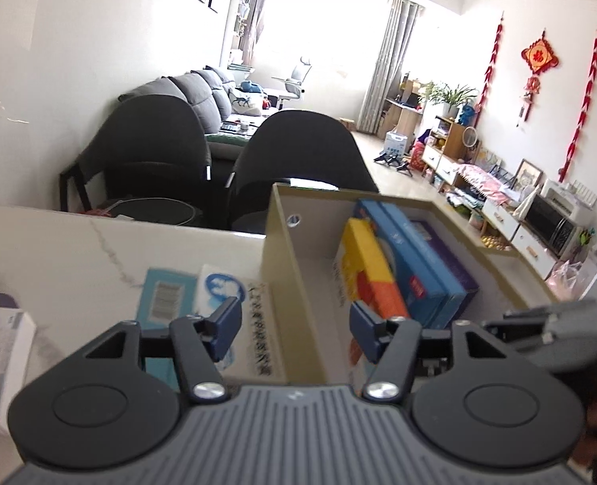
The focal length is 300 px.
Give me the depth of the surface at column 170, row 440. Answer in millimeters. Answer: 44 millimeters
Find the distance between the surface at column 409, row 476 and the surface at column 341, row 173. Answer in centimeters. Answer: 101.4 centimeters
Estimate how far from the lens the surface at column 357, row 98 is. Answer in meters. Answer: 4.326 meters
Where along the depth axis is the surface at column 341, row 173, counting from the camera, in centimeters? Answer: 100.3 centimeters
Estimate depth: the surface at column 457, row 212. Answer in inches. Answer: 105.1 inches
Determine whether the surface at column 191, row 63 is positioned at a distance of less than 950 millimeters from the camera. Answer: no
